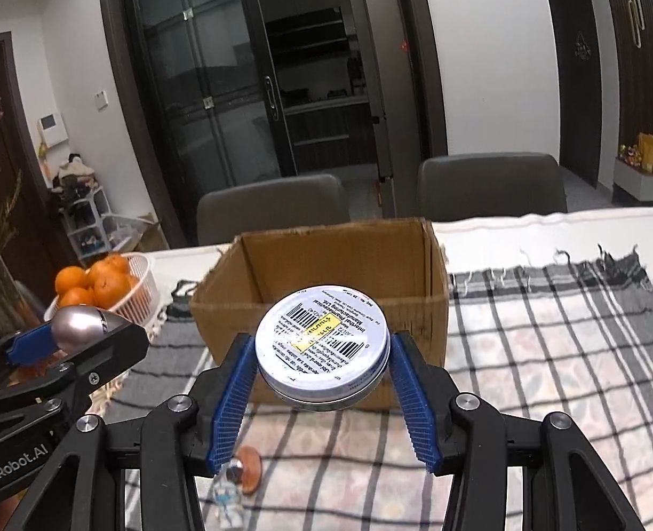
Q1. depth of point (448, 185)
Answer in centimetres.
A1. 67 cm from the camera.

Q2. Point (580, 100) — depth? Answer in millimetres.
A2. That's 2082 mm.

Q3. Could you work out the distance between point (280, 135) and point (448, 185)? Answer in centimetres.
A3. That's roughly 103 cm.

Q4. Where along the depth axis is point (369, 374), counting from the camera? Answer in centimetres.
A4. About 10 cm.

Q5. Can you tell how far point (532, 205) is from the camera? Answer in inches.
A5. 25 in.

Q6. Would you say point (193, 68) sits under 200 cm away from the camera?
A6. Yes

